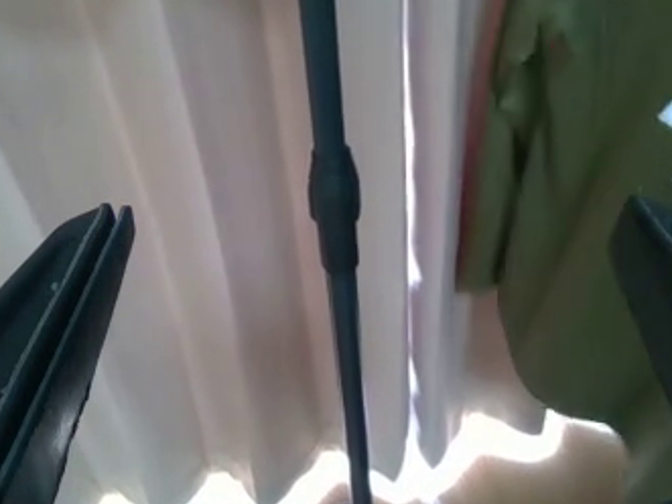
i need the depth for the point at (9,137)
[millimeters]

563 millimeters

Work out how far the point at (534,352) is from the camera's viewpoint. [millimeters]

718 millimeters

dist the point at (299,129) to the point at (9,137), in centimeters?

25.8 centimeters

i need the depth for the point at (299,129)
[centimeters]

62.9 centimeters

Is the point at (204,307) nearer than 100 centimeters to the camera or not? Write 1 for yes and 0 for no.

1

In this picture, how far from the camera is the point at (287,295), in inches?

30.0 inches

